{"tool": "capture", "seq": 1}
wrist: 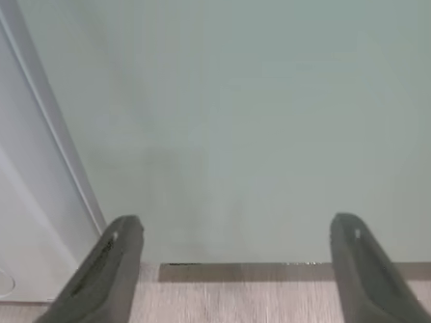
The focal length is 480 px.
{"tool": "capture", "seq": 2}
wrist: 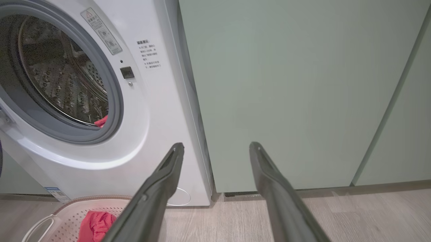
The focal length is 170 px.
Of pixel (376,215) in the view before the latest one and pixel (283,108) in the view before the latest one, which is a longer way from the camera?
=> That would be pixel (376,215) in the view before the latest one.
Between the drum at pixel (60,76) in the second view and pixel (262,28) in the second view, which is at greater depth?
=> the drum at pixel (60,76) in the second view
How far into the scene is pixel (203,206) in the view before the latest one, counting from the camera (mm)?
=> I'd estimate 322 millimetres.
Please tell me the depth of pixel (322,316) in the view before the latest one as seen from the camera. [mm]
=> Roughly 446 millimetres from the viewpoint.
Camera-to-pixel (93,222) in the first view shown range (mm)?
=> 357 millimetres from the camera.
